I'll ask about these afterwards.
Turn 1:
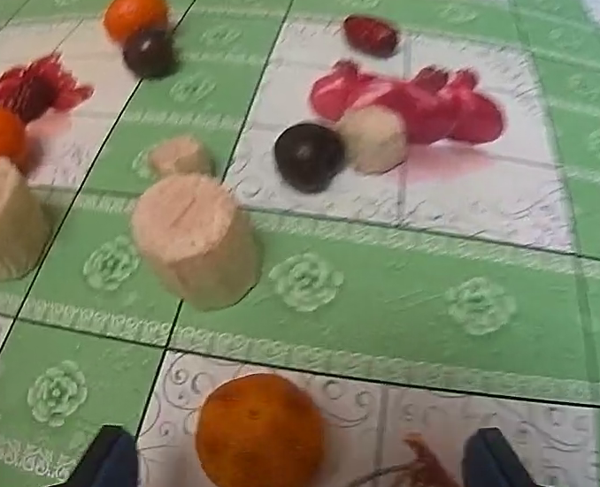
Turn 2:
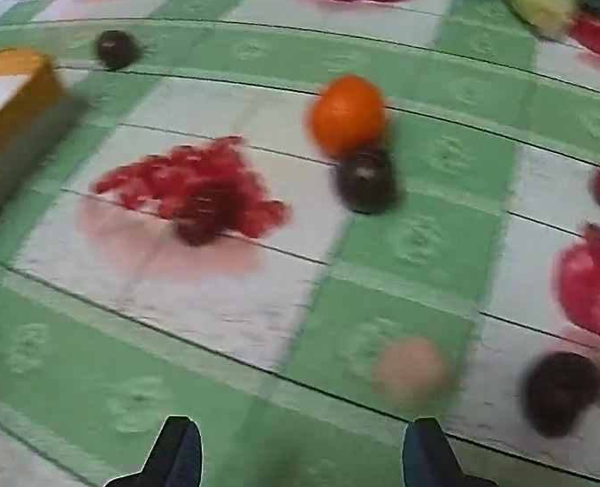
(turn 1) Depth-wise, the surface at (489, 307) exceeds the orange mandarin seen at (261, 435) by 5.2 centimeters.
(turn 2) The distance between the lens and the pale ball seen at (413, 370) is 15.5 centimeters.
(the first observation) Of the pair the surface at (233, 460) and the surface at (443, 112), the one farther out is the surface at (443, 112).
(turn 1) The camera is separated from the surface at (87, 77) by 25.5 centimeters.
